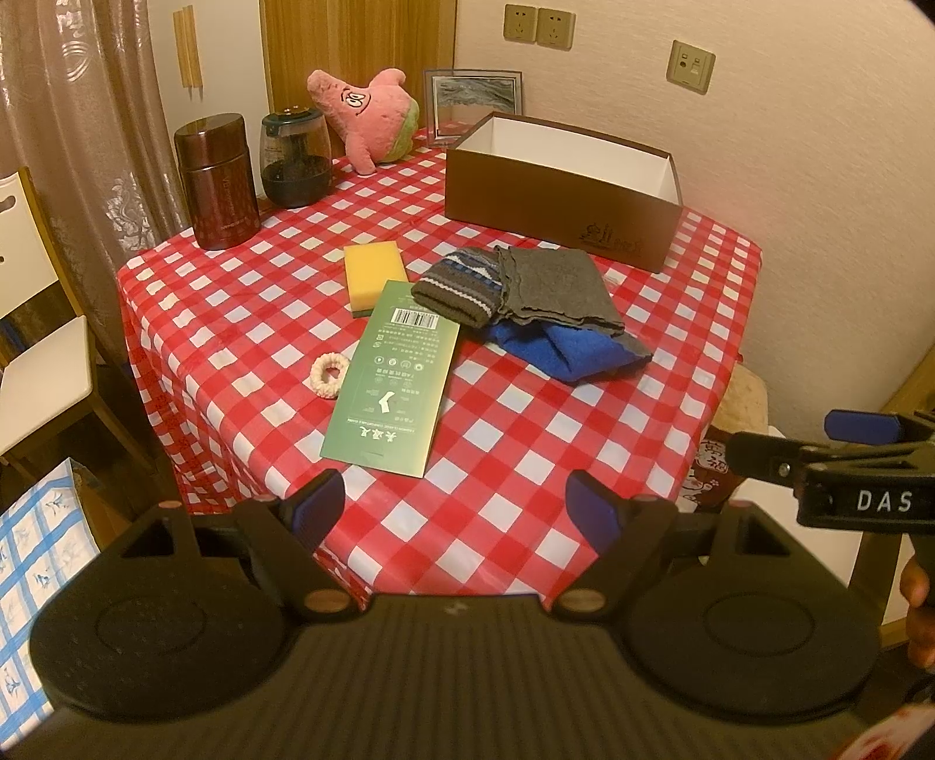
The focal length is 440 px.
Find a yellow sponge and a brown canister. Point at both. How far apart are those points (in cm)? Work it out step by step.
Yellow sponge: pixel (373, 275), depth ≈ 49.3 cm
Brown canister: pixel (218, 182), depth ≈ 50.8 cm
Offset in the image plane ≈ 28.5 cm
Depth offset = 50.8 - 49.3 = 1.5 cm
Straight-line distance = sqrt(offset in the image plane^2 + depth offset^2) = sqrt(28.5^2 + 1.5^2) = 28.5 cm
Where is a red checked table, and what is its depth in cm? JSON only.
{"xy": [525, 469], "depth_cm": 36.7}
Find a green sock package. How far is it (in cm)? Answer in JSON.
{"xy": [391, 373], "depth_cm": 40.2}
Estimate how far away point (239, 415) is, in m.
0.383
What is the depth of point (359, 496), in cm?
34.1
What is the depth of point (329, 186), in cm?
68.7
